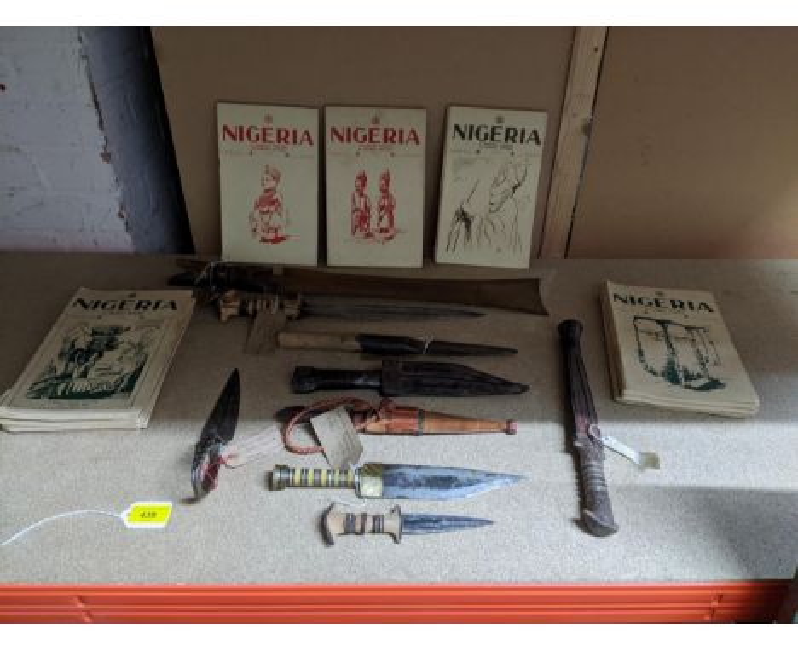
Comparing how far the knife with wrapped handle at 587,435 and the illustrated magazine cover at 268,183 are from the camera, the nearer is the knife with wrapped handle.
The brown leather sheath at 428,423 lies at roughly one hundred fifteen centimetres from the camera.
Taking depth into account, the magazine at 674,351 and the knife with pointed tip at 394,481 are forty-one centimetres apart.
